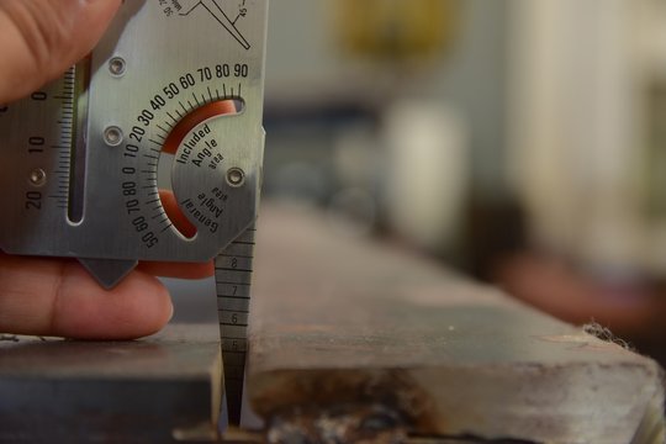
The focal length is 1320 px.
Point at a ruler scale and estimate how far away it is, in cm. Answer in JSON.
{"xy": [234, 316], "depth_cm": 25.9}
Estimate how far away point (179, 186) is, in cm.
25.7
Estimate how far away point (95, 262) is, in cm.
26.0
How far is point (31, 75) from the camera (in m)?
0.243
